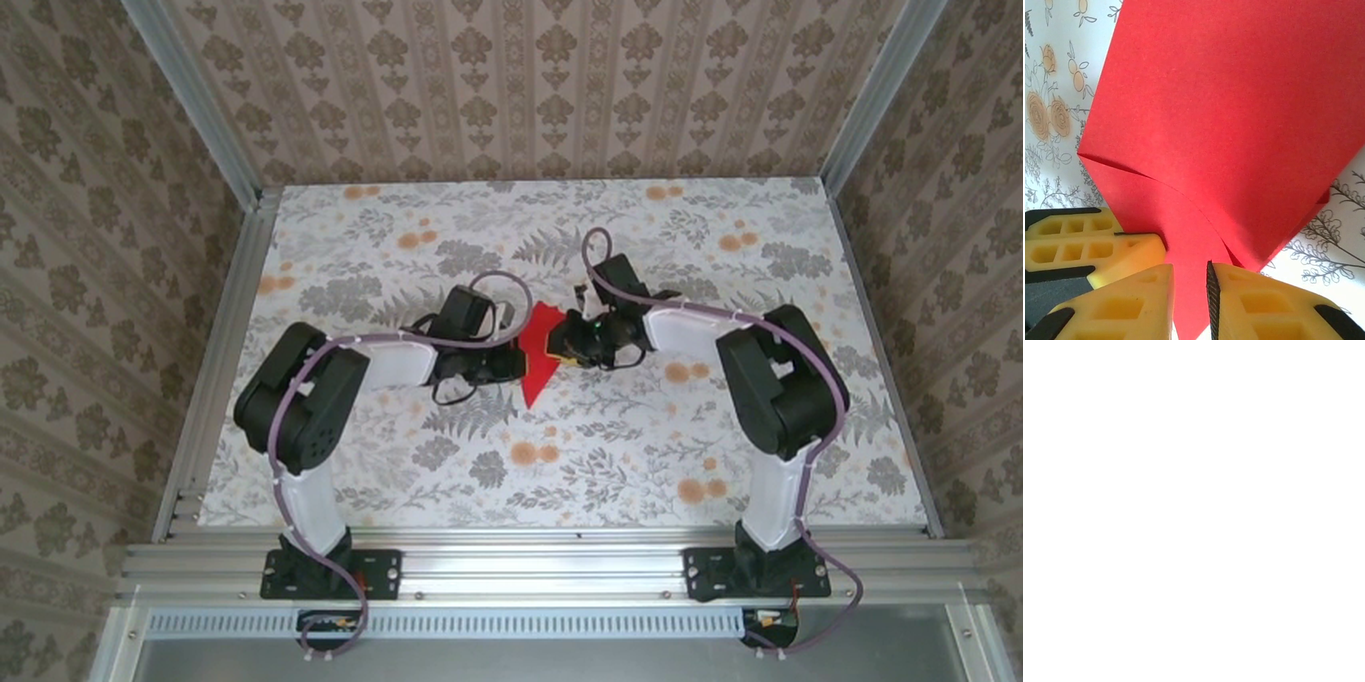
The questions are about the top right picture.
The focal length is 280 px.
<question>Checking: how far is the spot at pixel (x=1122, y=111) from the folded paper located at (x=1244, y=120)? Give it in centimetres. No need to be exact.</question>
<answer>4 centimetres</answer>
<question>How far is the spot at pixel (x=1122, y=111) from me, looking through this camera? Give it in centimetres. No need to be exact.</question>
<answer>9 centimetres</answer>
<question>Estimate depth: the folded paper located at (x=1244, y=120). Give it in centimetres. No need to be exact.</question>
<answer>9 centimetres</answer>
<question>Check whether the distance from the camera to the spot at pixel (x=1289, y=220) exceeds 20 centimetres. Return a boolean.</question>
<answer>false</answer>
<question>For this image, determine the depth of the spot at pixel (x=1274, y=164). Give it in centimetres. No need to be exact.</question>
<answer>9 centimetres</answer>
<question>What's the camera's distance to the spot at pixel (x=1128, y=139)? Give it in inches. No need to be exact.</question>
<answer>4 inches</answer>
